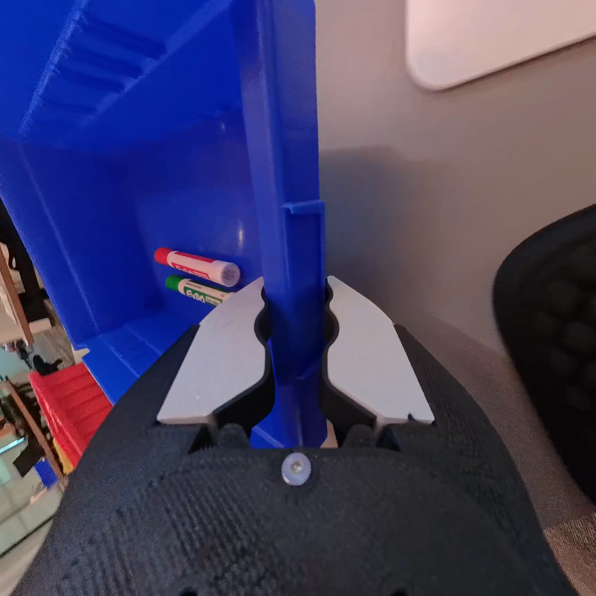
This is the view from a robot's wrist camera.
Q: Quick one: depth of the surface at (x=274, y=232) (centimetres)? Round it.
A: 10 centimetres
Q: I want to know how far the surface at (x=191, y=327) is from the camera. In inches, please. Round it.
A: 4 inches
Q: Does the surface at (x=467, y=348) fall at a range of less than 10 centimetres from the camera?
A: no
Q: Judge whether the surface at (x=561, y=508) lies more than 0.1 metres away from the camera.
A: yes
